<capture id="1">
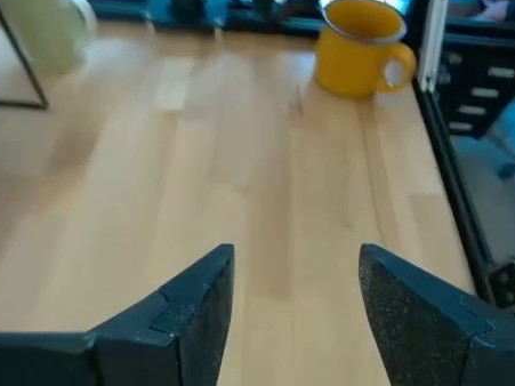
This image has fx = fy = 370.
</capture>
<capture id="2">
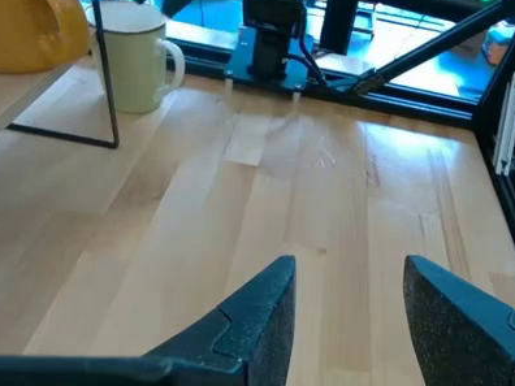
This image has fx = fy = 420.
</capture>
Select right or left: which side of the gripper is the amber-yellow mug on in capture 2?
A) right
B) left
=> B)
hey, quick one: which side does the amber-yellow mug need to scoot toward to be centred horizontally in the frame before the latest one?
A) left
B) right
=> A)
